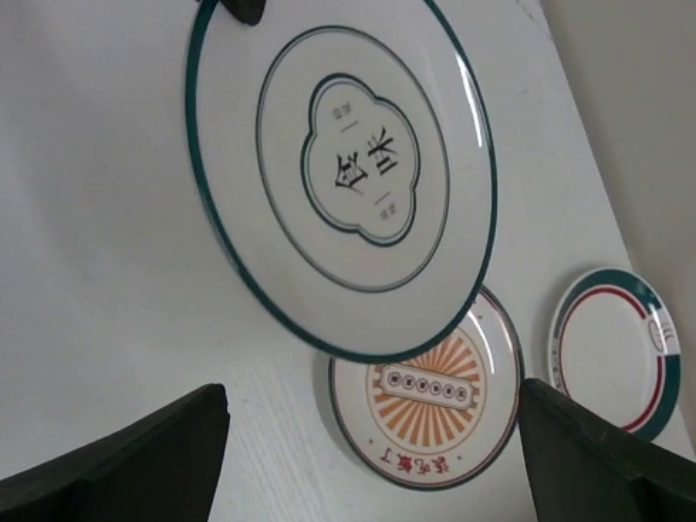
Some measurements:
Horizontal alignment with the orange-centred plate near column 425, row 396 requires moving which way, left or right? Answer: Right
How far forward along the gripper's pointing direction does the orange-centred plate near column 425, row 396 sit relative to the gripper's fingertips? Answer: 164 millimeters
